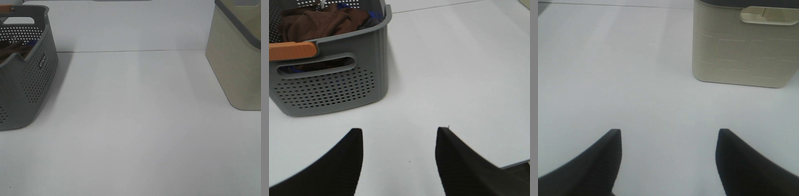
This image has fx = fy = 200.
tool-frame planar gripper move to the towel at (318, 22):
6 inches to the left and 2 inches up
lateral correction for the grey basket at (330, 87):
left
